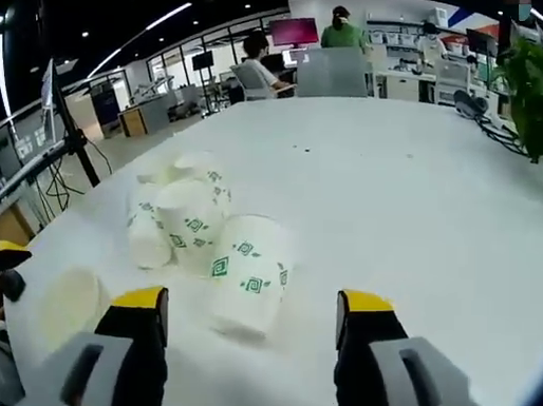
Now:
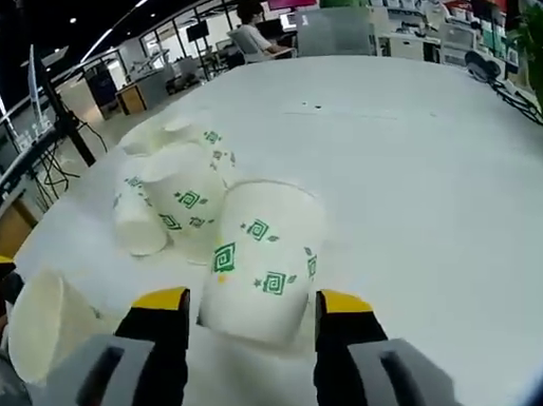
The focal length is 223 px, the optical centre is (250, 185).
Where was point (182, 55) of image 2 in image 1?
[185, 82]
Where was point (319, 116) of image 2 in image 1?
[309, 155]
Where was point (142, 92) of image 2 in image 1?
[144, 116]
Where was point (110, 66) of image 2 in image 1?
[115, 86]
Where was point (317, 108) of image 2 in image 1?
[307, 150]
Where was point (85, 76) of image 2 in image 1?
[90, 92]
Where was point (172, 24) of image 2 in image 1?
[179, 51]
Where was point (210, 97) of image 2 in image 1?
[212, 134]
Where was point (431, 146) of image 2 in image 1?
[405, 186]
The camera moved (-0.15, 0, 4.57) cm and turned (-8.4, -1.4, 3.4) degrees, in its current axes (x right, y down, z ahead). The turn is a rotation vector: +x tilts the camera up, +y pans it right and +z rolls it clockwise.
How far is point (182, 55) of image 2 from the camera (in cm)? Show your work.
In image 1: (185, 82)
Lens distortion: too large to triangulate
Estimated depth ≈ 448.8 cm
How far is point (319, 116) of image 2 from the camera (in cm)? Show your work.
In image 1: (309, 155)
Lens distortion: small
Without the rotation = (309, 155) rotated by (8.4, 1.4, -3.4) degrees = (314, 117)
Parallax in x = 314 - 319 = -5 px, too small to triangulate
Estimated depth ≈ 32.8 cm
